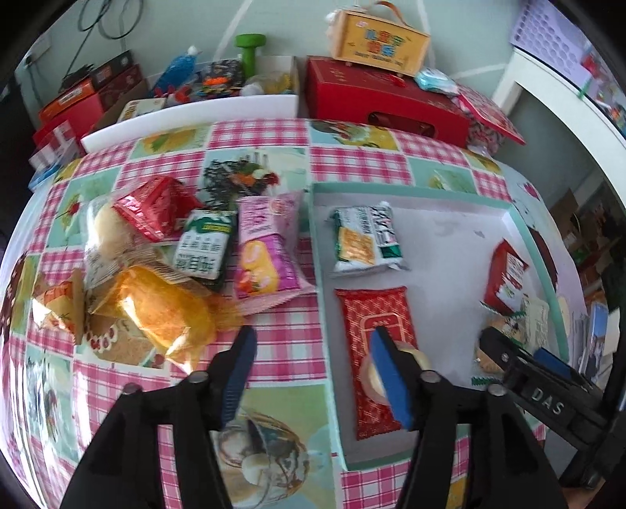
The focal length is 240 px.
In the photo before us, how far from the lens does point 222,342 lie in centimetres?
16.5

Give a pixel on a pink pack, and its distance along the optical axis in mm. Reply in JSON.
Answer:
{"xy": [266, 251], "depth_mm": 162}

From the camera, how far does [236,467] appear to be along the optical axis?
0.122 meters

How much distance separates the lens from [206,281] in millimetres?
167

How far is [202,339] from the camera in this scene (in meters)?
0.136

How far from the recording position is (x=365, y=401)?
0.486ft

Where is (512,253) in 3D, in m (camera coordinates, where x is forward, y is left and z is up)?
(0.197, -0.223, 0.017)

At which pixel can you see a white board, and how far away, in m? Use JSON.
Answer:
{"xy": [188, 118], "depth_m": 0.271}

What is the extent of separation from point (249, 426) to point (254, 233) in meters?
0.141

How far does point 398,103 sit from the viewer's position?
335 mm

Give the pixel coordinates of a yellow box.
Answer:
[376, 43]

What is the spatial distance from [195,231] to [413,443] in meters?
0.242

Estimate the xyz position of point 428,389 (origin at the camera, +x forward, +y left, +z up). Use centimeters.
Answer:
(7.0, -4.1, -4.2)

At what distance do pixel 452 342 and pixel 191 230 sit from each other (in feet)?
0.792

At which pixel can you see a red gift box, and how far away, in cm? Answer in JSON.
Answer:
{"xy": [387, 106], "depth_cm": 33.9}

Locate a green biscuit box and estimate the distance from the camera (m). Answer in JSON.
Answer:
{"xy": [205, 245], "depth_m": 0.173}

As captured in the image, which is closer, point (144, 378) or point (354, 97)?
point (144, 378)

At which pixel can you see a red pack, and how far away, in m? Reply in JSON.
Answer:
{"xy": [157, 206], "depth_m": 0.162}

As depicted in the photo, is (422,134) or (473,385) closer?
(473,385)

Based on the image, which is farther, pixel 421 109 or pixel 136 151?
pixel 421 109

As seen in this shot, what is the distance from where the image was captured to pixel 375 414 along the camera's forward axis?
0.474 feet

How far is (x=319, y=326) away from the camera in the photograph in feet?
0.590

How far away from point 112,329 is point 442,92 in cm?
69.7
